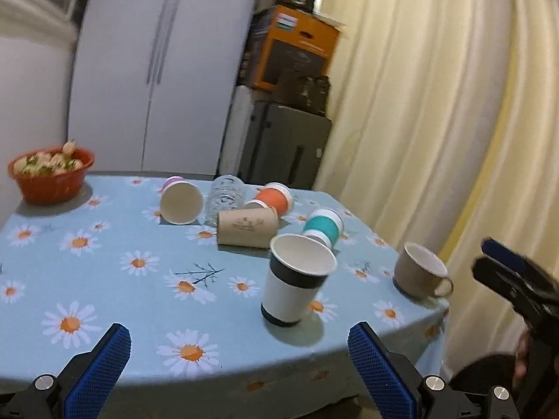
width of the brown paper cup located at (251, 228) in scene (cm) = 6
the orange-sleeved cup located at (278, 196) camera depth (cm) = 51
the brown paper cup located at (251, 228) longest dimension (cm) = 9
